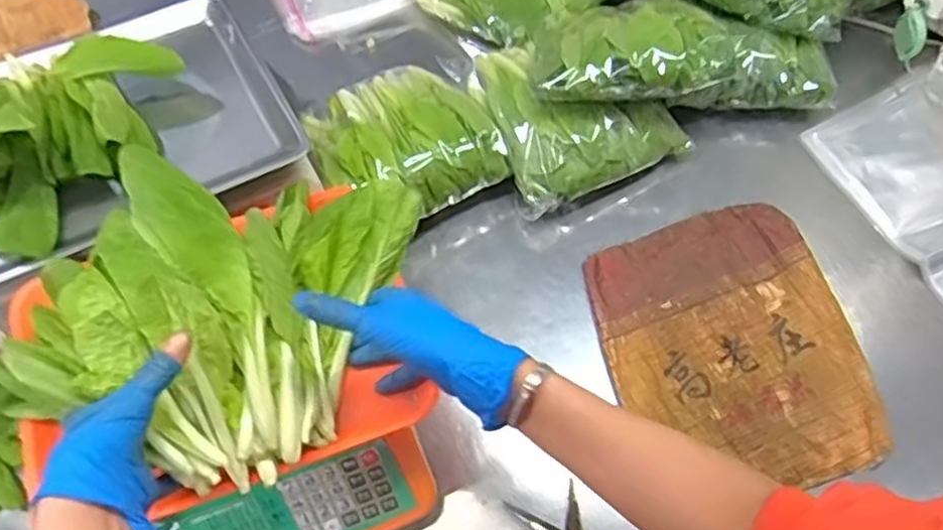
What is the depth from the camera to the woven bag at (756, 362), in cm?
67.2
